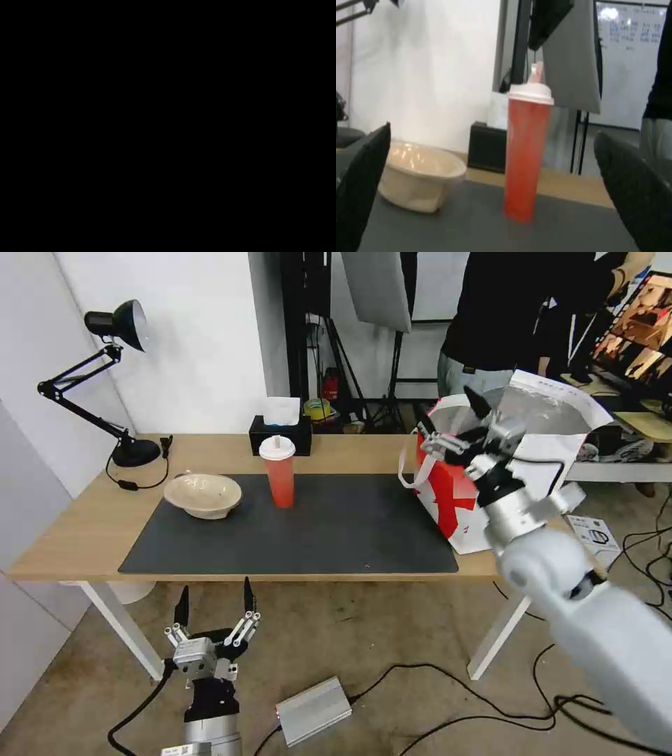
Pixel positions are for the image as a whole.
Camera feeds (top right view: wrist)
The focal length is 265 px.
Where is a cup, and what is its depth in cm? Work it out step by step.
Location: (526, 157)
Edges: (506, 141), (544, 142)
Apparent span = sqrt((544 - 506)^2 + (142 - 141)^2) = 38 px
Real span ≈ 6.8 cm
Distance from the camera = focal length * real span / apparent span = 265 * 6.8 / 38 = 47.4 cm
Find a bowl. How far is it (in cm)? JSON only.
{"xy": [420, 174], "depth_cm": 42.4}
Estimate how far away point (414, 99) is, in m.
0.958
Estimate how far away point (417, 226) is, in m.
0.428
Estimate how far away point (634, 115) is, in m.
2.587
